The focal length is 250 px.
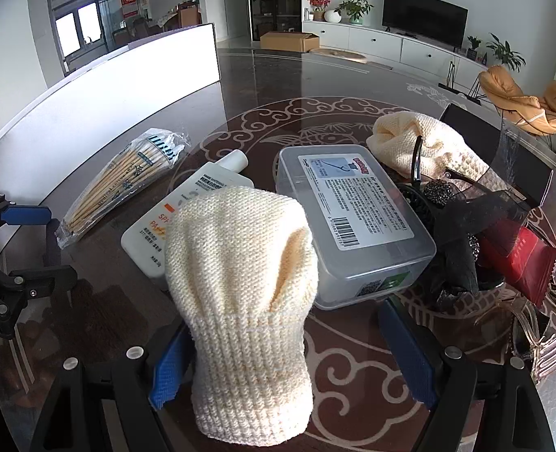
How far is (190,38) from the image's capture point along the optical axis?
26.0cm

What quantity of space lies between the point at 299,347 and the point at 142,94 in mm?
330

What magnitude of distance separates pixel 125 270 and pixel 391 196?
16.2 cm

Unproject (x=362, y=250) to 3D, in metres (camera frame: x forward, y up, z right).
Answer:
(0.096, -0.010, 0.034)

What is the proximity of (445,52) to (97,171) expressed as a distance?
9.006 ft

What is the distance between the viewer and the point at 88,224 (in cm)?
15.6

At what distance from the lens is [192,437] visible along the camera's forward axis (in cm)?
7.9

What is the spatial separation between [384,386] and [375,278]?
5.3 centimetres

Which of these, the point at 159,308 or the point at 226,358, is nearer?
the point at 226,358

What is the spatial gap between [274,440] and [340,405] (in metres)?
0.041

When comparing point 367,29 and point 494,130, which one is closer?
point 494,130

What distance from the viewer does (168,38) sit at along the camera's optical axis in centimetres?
23.3

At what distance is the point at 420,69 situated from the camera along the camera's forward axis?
1.853 meters

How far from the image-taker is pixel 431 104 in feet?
0.919

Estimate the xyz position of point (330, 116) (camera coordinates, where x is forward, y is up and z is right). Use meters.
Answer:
(0.244, 0.116, 0.054)

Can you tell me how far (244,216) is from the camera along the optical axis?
0.085 m

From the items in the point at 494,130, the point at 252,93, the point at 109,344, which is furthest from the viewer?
the point at 252,93

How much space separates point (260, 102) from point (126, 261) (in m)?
0.227

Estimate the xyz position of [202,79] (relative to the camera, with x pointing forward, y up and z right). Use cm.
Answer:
(32.1, 22.2, -11.6)

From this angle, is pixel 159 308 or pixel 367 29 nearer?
pixel 159 308

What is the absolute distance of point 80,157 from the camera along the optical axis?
226mm

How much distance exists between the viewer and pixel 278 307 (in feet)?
0.251

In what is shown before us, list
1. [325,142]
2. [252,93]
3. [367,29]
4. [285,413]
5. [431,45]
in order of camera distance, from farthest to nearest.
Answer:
[367,29] → [431,45] → [252,93] → [325,142] → [285,413]
